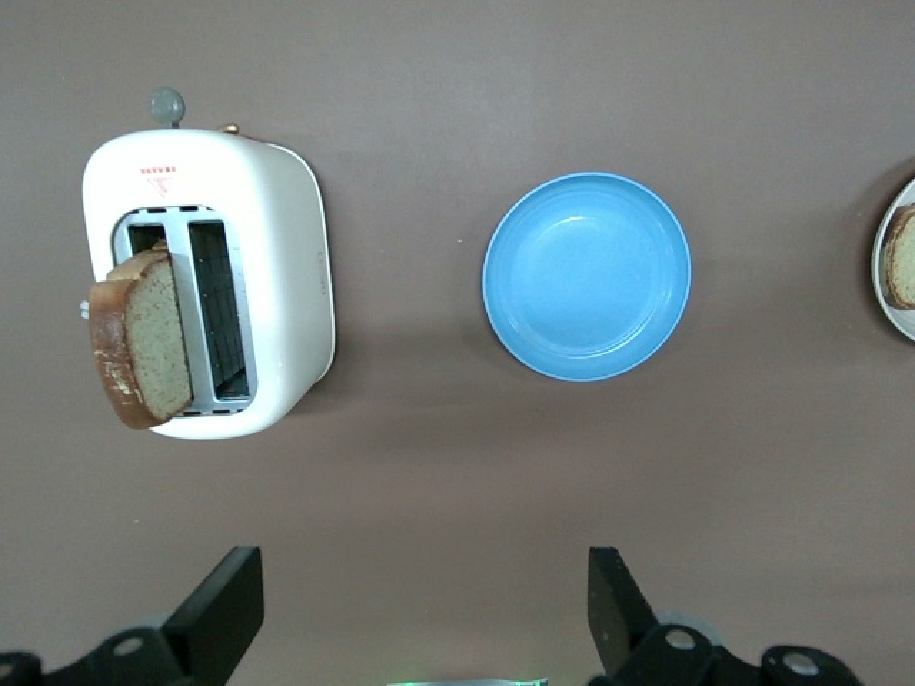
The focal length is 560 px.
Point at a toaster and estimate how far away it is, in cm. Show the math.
Position in the image: (230, 199)
Opposite edges: (193, 130), (232, 437)
Apparent size = √((232 - 193)² + (437 - 130)²) = 309 px
Real size ≈ 21.5 cm
Depth = focal length × real size / apparent size = 560 × 21.5 / 309 = 39.0 cm
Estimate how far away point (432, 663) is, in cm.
65.5
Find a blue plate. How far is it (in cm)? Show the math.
Position in the image: (586, 267)
Opposite edges: (482, 277), (689, 277)
Apparent size = 689 - 482 = 207 px
Real size ≈ 19.7 cm
Depth = focal length × real size / apparent size = 560 × 19.7 / 207 = 53.3 cm
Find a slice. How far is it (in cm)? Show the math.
Position in the image: (135, 317)
Opposite edges: (125, 262), (151, 426)
Apparent size = √((151 - 125)² + (426 - 262)²) = 166 px
Real size ≈ 10.5 cm
Depth = focal length × real size / apparent size = 560 × 10.5 / 166 = 35.4 cm
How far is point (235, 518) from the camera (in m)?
0.60
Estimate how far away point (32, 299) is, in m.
0.54
